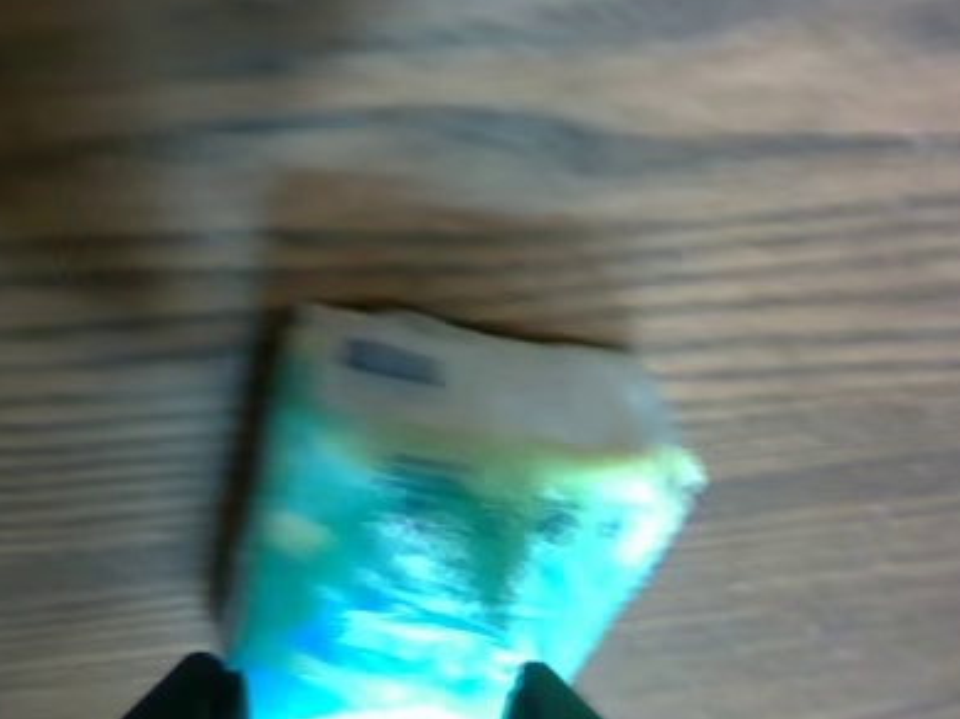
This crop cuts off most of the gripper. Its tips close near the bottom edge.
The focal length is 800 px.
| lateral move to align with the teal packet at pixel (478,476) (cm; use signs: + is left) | -1.4 |
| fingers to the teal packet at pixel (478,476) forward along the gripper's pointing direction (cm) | 1.3 |
